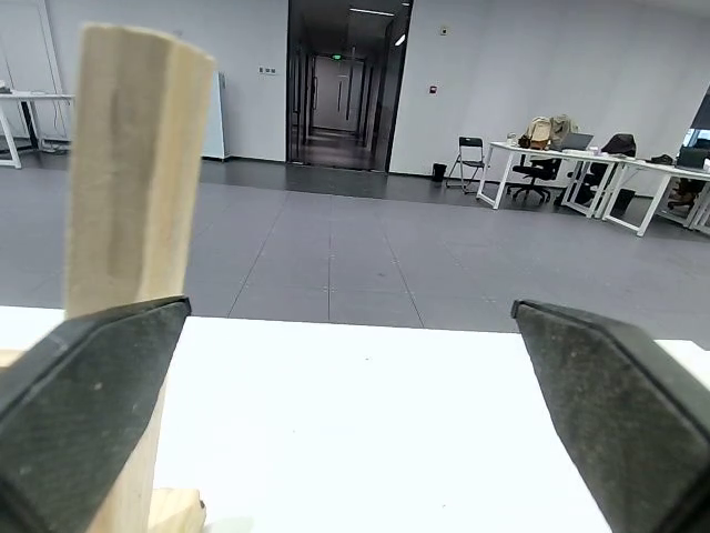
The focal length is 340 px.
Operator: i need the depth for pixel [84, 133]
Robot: 3.4 in
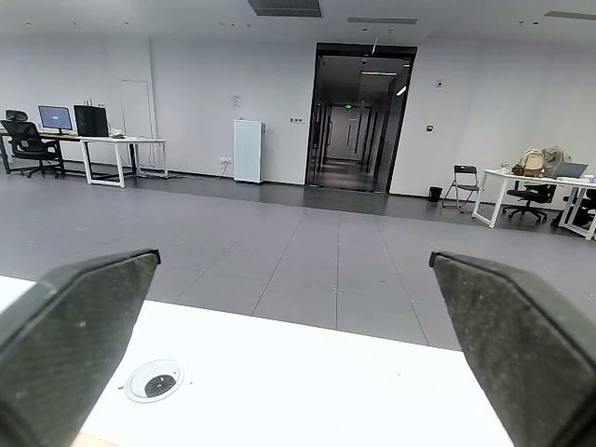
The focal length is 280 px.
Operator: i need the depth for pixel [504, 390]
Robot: 2.8 in
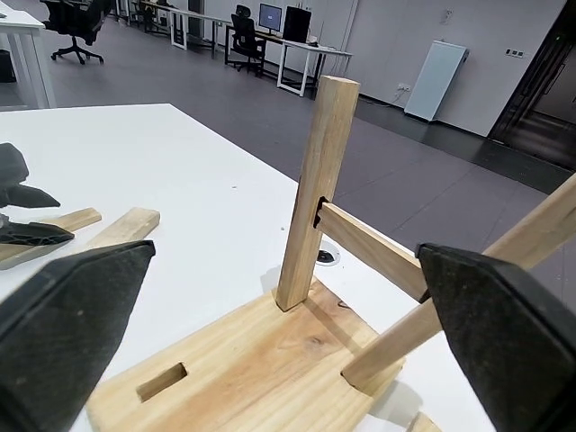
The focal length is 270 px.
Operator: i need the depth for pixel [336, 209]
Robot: 8.7 in
